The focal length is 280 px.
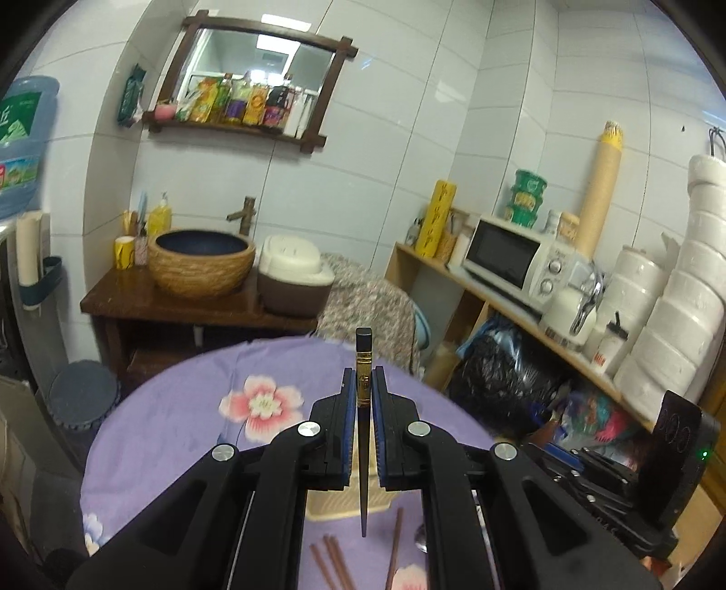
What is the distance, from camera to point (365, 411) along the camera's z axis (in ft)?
0.37

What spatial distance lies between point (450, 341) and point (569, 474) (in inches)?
46.46

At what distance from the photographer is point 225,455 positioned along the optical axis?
0.06 metres

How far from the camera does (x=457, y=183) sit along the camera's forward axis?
1.26 meters

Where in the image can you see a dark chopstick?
[364, 436]

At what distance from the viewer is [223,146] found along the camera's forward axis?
2.829ft

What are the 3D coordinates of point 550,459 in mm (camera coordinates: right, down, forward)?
(128, 106, 137)

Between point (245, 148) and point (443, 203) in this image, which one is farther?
point (443, 203)

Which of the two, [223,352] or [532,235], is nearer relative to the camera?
[223,352]

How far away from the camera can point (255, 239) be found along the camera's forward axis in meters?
1.10

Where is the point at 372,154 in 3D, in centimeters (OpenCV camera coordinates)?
(3.8, -67.3, 112.5)

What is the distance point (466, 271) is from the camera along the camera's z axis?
1.10 m

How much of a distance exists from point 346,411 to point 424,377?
1.28m

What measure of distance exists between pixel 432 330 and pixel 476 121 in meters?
1.13

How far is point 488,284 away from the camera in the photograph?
1.03 m

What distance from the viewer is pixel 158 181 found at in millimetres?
801

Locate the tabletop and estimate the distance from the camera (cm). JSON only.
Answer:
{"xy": [182, 409], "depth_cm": 38.4}

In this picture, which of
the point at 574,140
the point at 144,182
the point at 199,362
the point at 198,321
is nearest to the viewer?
the point at 199,362

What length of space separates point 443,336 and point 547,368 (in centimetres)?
60.0

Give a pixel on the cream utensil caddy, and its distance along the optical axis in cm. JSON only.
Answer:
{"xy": [347, 508], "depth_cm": 31.0}
